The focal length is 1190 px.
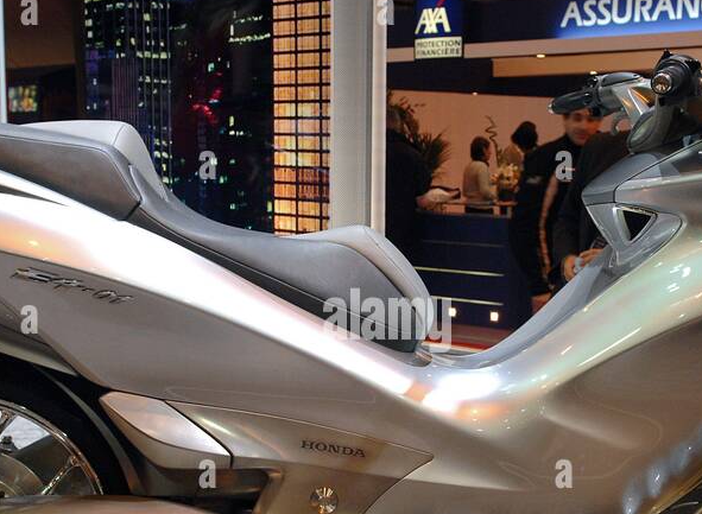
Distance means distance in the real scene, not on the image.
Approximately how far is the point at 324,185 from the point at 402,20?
9251mm

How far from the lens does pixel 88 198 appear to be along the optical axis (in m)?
2.29

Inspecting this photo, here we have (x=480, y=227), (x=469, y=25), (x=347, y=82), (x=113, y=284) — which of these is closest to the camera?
(x=113, y=284)

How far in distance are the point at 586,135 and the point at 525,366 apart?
3.73 meters

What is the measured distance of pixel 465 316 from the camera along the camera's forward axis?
804 cm

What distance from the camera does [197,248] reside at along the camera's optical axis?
2.30 meters

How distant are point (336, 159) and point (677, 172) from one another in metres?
3.05

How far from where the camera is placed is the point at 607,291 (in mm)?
2375

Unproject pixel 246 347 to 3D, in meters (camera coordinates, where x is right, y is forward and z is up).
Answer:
(-0.19, 2.20, -0.17)

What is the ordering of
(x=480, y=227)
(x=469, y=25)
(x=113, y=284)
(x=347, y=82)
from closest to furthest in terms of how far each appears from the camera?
1. (x=113, y=284)
2. (x=347, y=82)
3. (x=480, y=227)
4. (x=469, y=25)

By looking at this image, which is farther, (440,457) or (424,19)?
(424,19)

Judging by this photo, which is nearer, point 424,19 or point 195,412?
point 195,412

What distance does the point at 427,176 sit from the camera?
26.3ft

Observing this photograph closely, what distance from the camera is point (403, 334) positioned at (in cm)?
245

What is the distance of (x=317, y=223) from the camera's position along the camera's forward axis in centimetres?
532

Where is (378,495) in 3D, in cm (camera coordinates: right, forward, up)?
(5, 222, -45)

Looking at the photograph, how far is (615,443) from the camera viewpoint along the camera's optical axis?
7.44 ft

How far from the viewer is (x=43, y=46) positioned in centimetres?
856

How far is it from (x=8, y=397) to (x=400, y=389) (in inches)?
30.0

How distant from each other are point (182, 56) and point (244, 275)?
3.03m

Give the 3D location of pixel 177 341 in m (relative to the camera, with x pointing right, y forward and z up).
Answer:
(-0.32, 2.20, -0.16)

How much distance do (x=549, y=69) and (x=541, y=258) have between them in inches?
295

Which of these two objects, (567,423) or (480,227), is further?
(480,227)
